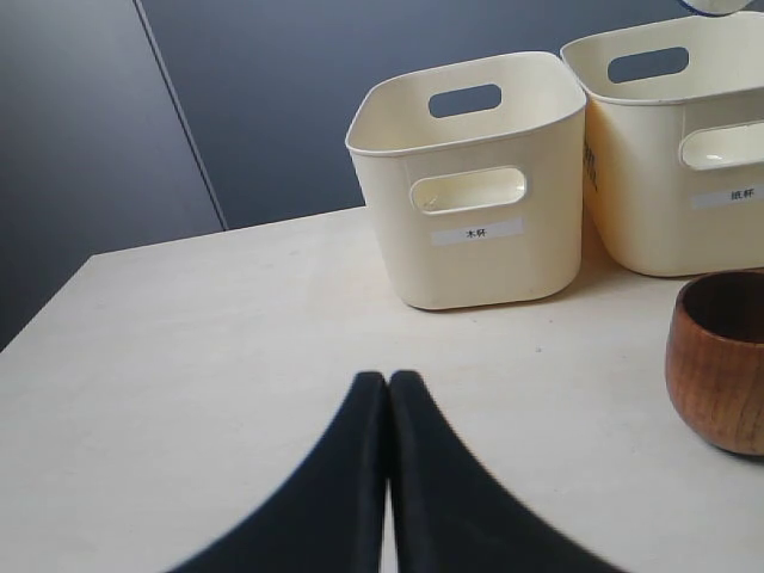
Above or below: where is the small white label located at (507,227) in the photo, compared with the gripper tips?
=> In the photo, the small white label located at (507,227) is above the gripper tips.
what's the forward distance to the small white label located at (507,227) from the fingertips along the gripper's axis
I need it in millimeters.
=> 333 millimeters.
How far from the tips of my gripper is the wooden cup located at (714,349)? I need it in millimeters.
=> I'd put it at 239 millimeters.
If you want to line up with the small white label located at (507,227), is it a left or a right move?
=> Right, as far as I can tell.
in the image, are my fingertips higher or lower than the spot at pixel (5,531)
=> In the image, the fingertips appear higher than the spot at pixel (5,531).
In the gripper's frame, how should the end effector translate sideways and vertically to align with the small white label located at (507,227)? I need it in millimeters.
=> Move the gripper 97 millimeters to the right and 64 millimeters down.
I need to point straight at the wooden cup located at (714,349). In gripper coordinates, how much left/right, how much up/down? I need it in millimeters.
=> To center the wooden cup located at (714,349) on the tool axis, the gripper moves 164 millimeters to the right and 72 millimeters down.
